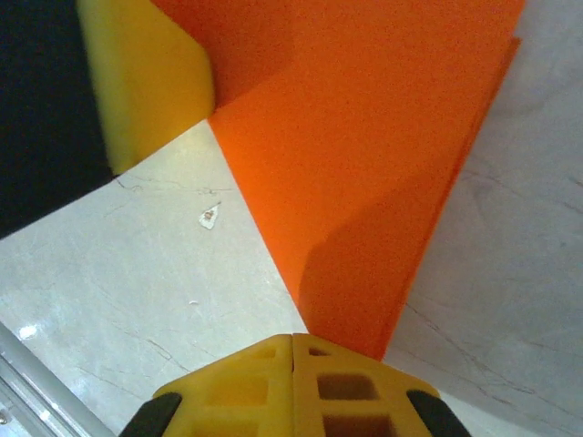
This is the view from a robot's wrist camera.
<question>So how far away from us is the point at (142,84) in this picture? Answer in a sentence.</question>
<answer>From the lens, the point at (142,84) is about 6.4 centimetres away.</answer>
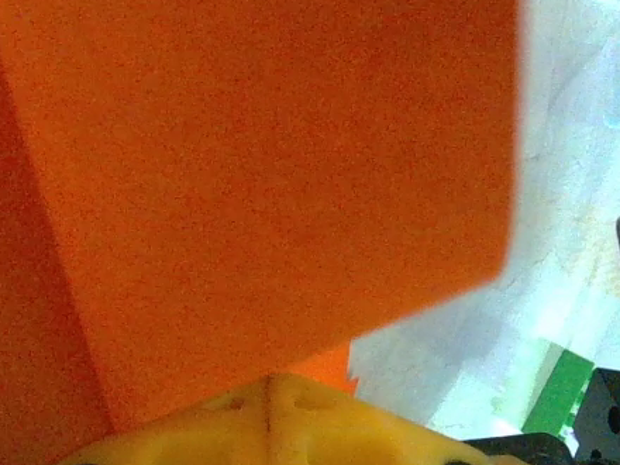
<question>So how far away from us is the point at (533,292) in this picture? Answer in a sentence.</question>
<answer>From the lens, the point at (533,292) is about 24.1 centimetres away.</answer>
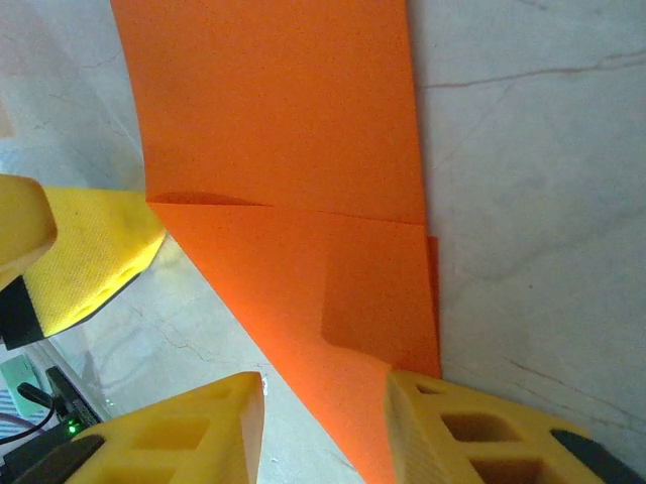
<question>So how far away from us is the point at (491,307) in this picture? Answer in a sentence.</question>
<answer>From the lens, the point at (491,307) is about 7.0 centimetres away.</answer>
